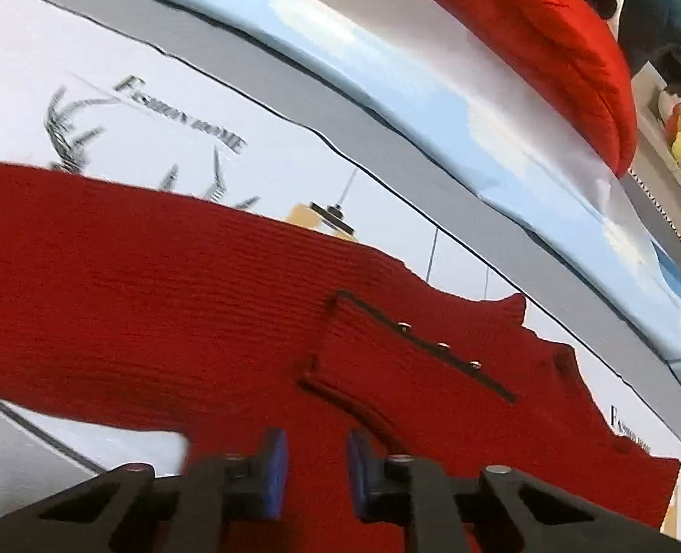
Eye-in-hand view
The distance of the pale blue cloth at (392,80) from the sheet at (3,86) is about 40.3 cm.
Measured from the camera, the bright red cushion at (530,14) is 46.2 cm away.
The front-to-back separation from the sheet at (3,86) back to the pale blue cloth at (392,80) is 22.9 cm.
Checking the point at (380,391) against the knit sweater at (141,301), the one with less depth is the knit sweater at (141,301).
